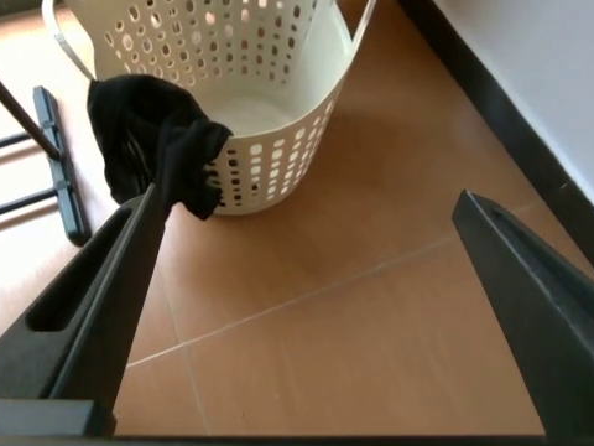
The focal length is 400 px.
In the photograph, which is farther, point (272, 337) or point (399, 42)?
point (399, 42)

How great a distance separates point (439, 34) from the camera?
1021 millimetres

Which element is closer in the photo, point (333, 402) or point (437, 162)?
point (333, 402)

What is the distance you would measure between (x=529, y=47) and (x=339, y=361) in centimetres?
72.1

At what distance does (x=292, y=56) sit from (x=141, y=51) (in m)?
0.290

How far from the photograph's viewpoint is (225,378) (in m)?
0.687

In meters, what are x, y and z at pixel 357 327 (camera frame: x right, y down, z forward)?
(0.109, 0.191, 0.742)

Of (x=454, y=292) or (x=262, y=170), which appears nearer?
(x=262, y=170)

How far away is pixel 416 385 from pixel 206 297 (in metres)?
0.406

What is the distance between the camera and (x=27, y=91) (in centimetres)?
89.6

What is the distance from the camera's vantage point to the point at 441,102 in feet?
3.258

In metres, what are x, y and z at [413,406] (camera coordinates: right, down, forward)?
(0.199, 0.314, 0.693)

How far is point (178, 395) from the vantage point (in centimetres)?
66.8

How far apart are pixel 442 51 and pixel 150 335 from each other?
95.6cm

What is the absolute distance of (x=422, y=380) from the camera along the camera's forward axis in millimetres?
713

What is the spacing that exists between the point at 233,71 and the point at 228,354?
582mm

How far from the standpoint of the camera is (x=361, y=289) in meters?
0.774

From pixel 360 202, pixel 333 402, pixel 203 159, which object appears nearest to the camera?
pixel 203 159

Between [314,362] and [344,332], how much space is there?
7.7 centimetres

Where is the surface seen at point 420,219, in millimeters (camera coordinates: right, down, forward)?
(255, -7, 848)

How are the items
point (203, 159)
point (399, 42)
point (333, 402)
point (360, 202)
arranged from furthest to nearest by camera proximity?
point (399, 42)
point (360, 202)
point (333, 402)
point (203, 159)

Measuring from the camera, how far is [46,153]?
778 millimetres

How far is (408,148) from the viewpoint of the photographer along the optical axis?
926 mm
